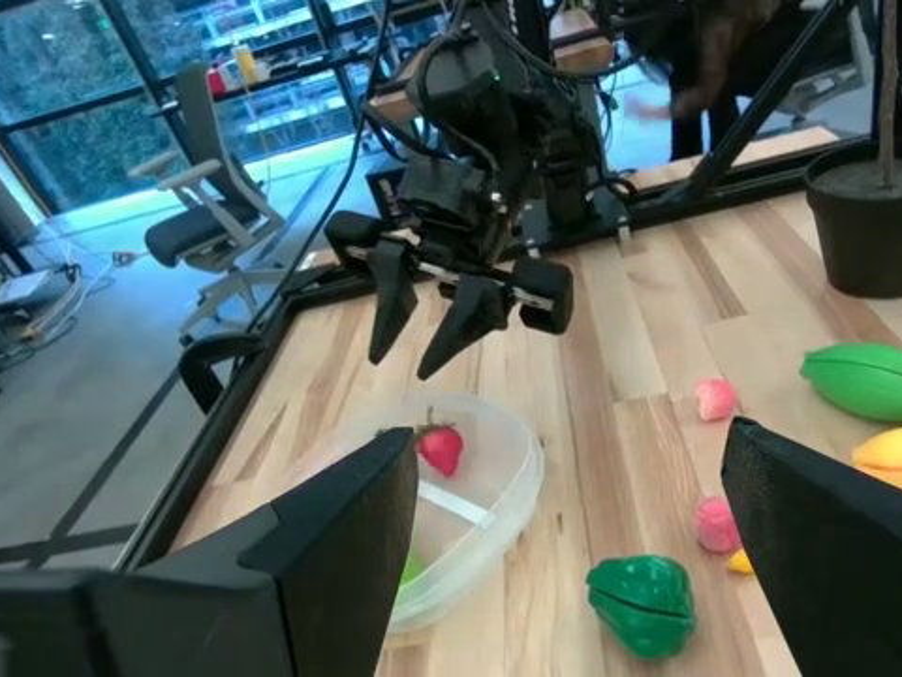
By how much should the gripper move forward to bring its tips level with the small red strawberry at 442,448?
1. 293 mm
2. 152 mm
1
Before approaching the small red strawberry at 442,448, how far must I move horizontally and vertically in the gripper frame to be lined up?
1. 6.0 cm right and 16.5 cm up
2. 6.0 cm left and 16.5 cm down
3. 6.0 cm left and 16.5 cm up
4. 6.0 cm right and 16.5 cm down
2
